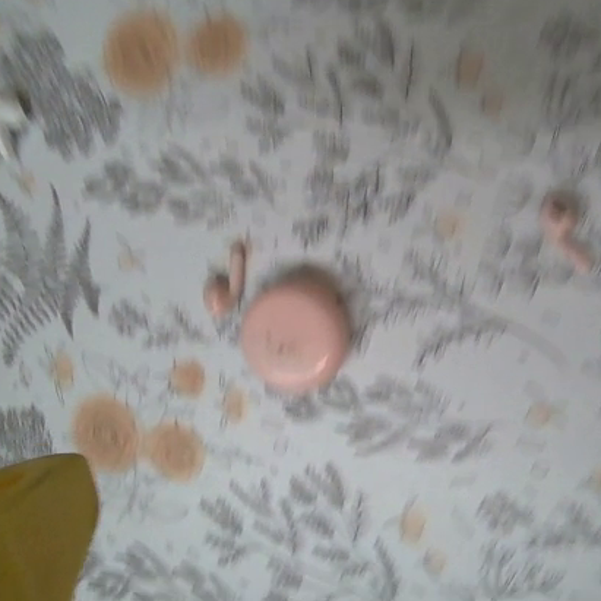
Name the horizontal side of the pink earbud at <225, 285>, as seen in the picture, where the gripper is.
Right.

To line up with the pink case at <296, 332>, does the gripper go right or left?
Left.

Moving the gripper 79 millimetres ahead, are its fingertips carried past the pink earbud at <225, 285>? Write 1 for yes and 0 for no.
0

